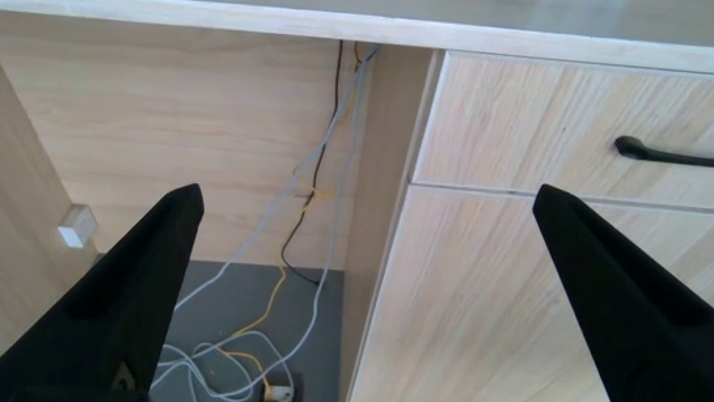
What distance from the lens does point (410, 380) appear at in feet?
2.245

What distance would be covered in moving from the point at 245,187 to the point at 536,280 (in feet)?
2.586

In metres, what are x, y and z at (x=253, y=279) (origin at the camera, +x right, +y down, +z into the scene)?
(-0.298, 0.231, 1.272)

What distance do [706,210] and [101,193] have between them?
1.216 meters

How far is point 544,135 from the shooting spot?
1.088ft

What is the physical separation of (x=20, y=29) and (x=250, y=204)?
1.919 feet

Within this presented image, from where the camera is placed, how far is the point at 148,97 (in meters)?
0.923

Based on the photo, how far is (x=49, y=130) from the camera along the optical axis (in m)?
0.993

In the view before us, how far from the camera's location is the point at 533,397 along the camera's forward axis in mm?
708

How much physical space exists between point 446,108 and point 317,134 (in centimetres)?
67.6

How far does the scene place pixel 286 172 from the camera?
1.055 metres

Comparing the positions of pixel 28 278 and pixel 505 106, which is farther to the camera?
pixel 28 278

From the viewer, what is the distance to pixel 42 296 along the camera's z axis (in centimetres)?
105.3

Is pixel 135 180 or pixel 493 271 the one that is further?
pixel 135 180

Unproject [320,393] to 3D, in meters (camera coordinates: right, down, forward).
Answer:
(-0.090, 0.483, 1.089)

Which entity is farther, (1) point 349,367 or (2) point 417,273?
(1) point 349,367

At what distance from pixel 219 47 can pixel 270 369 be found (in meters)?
0.769

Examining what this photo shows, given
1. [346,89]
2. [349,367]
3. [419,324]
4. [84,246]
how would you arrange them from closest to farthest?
[419,324] < [349,367] < [346,89] < [84,246]

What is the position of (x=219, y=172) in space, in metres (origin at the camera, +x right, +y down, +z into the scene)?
(-0.331, -0.067, 1.065)

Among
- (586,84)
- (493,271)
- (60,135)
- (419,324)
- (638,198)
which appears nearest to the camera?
(586,84)

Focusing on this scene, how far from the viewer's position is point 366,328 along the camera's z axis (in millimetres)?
570

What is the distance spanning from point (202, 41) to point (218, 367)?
0.774 metres

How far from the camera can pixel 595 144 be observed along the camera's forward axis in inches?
13.30
